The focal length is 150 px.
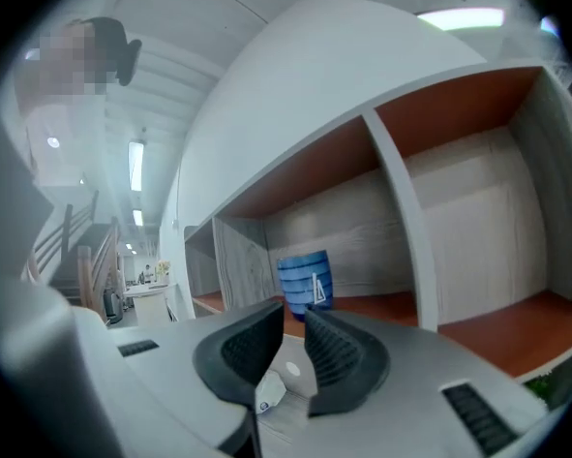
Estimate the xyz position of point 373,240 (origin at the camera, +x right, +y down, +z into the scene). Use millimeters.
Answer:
(148, 20, 222)

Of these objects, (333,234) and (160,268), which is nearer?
(333,234)

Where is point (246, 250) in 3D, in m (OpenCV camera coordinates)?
(-0.091, 0.049, 0.326)

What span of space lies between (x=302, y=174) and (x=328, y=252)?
0.506 ft

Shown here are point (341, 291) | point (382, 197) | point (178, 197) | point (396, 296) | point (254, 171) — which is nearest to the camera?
point (396, 296)

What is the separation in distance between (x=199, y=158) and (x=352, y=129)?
1.097 meters

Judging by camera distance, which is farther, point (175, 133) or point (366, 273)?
point (175, 133)

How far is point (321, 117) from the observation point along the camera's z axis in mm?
287

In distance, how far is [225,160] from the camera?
60.6 centimetres

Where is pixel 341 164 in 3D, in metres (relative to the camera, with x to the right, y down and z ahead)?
(0.083, -0.099, 0.201)

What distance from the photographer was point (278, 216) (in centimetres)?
36.0

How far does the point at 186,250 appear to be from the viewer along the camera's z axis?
48.6 cm

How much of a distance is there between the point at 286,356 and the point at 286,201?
0.440m

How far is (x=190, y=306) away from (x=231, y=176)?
122.4cm

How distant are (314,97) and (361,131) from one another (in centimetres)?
28.7

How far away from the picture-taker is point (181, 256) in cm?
118.3

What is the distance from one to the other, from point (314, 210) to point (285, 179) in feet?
0.340

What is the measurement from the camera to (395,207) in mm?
199

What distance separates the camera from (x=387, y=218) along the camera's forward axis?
0.207 meters

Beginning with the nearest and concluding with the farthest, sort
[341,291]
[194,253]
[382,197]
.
[382,197], [341,291], [194,253]

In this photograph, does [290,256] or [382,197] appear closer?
[382,197]

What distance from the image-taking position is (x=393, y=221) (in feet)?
0.659

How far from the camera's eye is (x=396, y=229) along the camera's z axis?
0.649 ft
